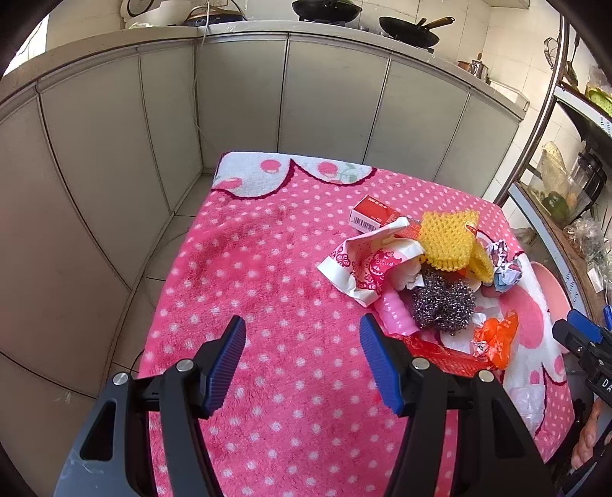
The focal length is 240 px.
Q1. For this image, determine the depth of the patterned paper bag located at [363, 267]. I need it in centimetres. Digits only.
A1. 18.8

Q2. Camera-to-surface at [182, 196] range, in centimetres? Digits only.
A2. 89.7

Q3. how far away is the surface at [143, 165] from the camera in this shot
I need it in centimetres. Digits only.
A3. 56.7

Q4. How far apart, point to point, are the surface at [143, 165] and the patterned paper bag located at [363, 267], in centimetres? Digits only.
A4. 73.1

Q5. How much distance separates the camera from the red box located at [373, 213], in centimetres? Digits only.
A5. 23.5

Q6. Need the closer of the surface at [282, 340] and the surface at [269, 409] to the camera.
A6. surface at [269, 409]

